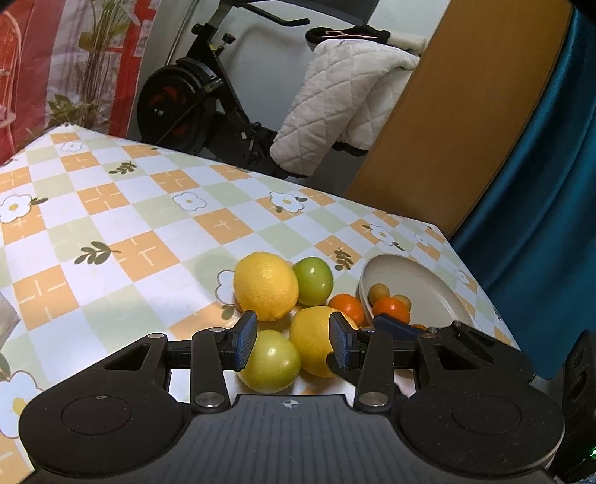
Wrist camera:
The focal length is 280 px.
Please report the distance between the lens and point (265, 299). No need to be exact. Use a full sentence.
In this image, the depth of point (265, 299) is roughly 215 millimetres.
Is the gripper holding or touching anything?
The gripper's jaws are open and it doesn't appear to be holding anything.
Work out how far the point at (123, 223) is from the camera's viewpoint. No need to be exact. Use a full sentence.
As far as I can tell, the point at (123, 223) is 259 millimetres from the camera.
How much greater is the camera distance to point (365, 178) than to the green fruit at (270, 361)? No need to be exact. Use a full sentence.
The depth of point (365, 178) exceeds that of the green fruit at (270, 361) by 497 millimetres.
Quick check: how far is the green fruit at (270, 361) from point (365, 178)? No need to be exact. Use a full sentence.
The straight-line distance between the green fruit at (270, 361) and point (365, 178) is 596 millimetres.
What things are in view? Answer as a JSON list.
["black gripper", "yellow fruits", "green fruits", "orange-red fruits", "small brown round items", "pale bowl", "checked floral tablecloth", "exercise bike", "white quilted garment", "brown panel", "teal curtain"]
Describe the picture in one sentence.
A black gripper is above a table with a checked floral cloth, with yellow, green and orange-red fruit and a pale bowl in front of it, and an exercise bike in the background.
